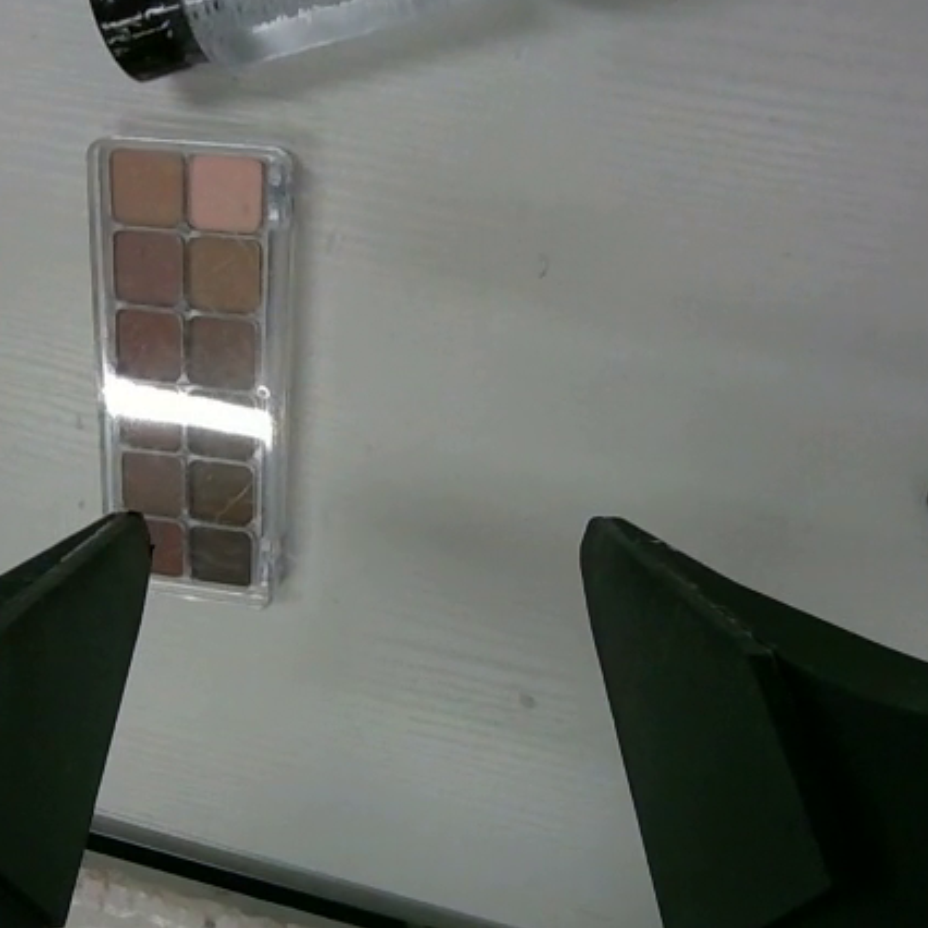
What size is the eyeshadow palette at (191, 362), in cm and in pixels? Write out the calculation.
Real size ≈ 13.0 cm
Opposite edges: (191, 144), (191, 595)
Size in the image = 595 - 144 = 451 px
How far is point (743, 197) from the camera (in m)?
0.201
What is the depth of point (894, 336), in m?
0.206
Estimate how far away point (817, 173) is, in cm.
19.6
